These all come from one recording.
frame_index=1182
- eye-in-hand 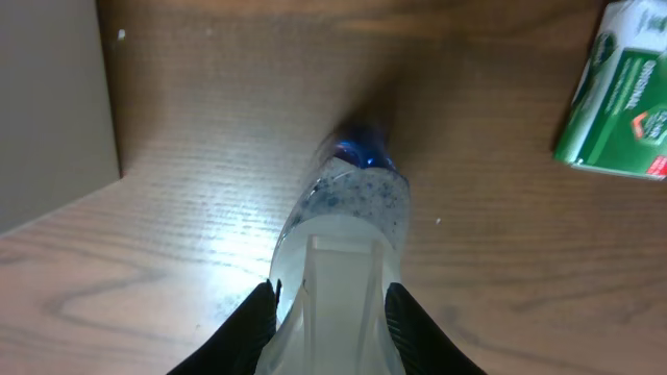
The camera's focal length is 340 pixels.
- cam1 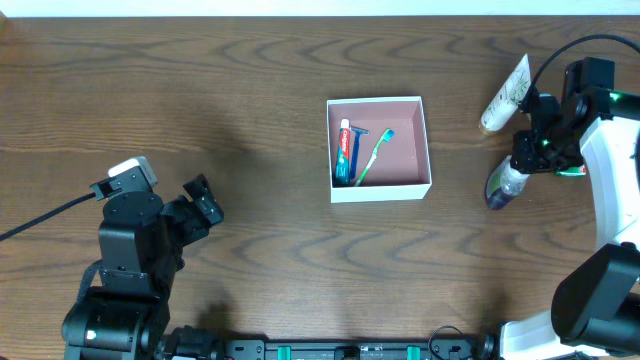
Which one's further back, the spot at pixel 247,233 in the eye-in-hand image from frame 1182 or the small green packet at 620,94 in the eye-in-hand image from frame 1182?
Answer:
the spot at pixel 247,233 in the eye-in-hand image from frame 1182
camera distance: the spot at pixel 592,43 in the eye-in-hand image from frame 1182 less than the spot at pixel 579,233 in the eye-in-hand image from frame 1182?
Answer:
yep
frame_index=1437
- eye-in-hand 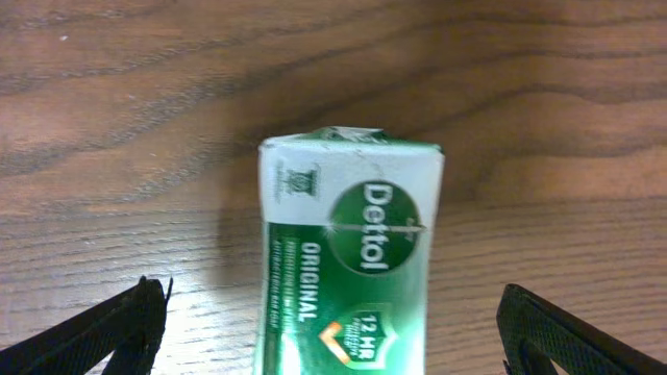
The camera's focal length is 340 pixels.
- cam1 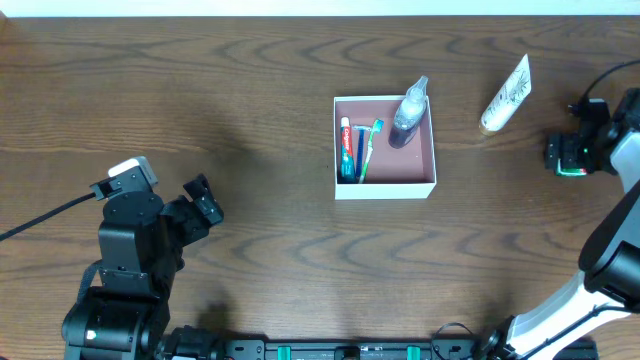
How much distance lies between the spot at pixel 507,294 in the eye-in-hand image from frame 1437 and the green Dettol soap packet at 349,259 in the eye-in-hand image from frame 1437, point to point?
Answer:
0.044 metres
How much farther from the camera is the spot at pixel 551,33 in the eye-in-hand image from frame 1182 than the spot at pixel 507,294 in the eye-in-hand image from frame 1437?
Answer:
0.097 metres
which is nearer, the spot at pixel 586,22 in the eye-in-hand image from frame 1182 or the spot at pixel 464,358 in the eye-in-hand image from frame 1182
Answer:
the spot at pixel 464,358 in the eye-in-hand image from frame 1182
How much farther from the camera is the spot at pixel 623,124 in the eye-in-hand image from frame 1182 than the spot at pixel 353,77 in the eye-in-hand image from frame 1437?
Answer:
0.053 metres
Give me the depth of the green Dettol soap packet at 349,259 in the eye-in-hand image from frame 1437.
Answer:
0.096 metres
